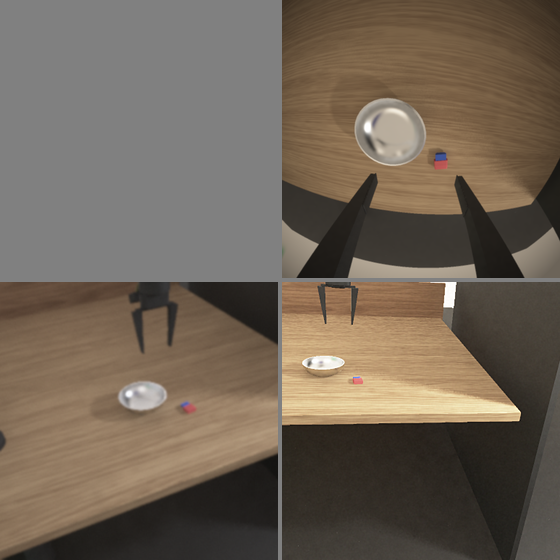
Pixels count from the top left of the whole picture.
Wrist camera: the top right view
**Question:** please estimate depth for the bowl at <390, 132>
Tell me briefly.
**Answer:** About 0.263 meters from the camera.

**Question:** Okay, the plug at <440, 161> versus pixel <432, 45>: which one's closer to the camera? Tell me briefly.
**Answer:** Pixel <432, 45> is the nearer one.

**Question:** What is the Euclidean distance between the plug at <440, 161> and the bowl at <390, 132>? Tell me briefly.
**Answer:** That's roughly 0.120 meters.

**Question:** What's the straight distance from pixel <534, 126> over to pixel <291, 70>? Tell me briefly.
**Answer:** My estimate is 0.606 meters.

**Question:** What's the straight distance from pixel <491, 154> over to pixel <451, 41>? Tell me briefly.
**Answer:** Roughly 0.250 meters.

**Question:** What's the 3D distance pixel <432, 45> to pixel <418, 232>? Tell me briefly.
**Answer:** That's roughly 2.009 meters.

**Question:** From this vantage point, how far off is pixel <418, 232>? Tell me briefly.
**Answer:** I'd estimate 1.594 meters.

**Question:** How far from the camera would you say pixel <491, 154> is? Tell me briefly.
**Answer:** 0.290 meters or so.

